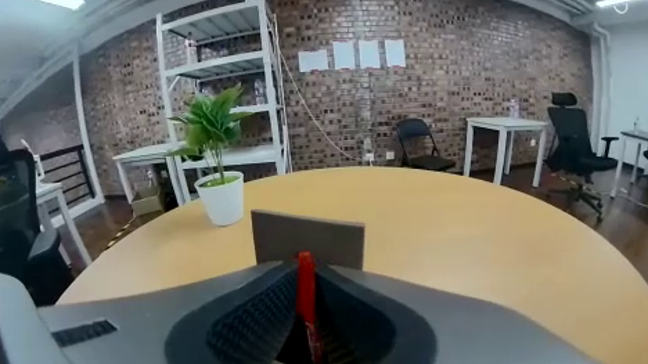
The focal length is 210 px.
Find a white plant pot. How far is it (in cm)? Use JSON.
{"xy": [222, 202], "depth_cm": 42.7}
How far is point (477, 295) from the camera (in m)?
0.19
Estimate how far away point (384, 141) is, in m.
2.20
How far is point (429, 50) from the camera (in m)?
1.96
